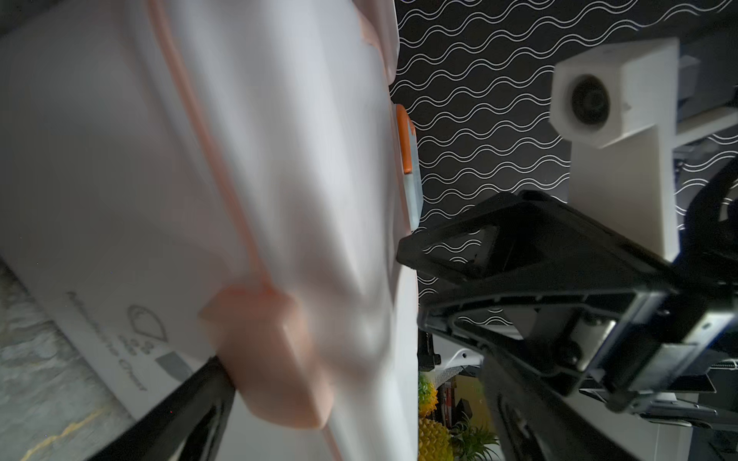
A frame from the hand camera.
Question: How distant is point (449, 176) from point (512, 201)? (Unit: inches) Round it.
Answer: Around 18 inches.

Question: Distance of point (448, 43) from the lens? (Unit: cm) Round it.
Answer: The camera is 54 centimeters from point (448, 43).

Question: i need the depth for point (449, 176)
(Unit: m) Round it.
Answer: 0.60 meters from the camera.

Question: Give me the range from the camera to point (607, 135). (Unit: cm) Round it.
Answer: 11 centimeters, roughly.

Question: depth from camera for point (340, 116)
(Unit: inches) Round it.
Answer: The depth is 3 inches.

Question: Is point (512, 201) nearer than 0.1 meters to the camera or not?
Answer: No

